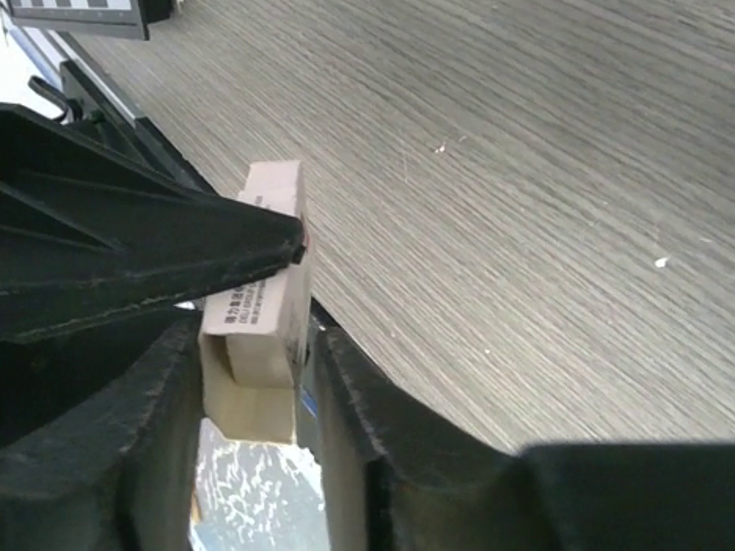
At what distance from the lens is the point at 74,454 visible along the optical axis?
0.072 m

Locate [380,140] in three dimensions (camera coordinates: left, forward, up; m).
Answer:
(-0.004, 0.251, 0.050)

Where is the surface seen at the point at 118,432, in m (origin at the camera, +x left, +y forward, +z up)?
(0.031, 0.081, -0.019)

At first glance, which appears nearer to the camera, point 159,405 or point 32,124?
point 159,405

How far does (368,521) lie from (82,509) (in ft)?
0.095

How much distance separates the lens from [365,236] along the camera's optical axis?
0.921 feet

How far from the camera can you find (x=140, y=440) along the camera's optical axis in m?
0.079

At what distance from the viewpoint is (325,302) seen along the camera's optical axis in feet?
1.070

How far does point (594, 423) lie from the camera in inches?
8.65

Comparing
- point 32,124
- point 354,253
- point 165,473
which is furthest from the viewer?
point 354,253

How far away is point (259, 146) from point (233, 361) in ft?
0.687

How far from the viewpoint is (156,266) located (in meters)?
0.127

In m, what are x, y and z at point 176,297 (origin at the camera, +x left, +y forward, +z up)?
(0.038, 0.131, -0.004)

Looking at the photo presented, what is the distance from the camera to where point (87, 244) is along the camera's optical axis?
0.130 metres

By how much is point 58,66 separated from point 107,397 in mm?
506

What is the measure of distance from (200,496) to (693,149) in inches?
22.97

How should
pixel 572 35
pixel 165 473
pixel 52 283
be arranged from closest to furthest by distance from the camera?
pixel 165 473
pixel 52 283
pixel 572 35

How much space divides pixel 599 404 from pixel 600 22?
0.360ft

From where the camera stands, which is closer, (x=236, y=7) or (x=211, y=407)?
(x=211, y=407)

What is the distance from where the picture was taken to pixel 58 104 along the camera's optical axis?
495 millimetres

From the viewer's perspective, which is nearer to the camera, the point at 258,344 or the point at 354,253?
the point at 258,344

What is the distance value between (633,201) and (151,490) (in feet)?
0.478

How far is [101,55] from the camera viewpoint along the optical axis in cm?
45.7
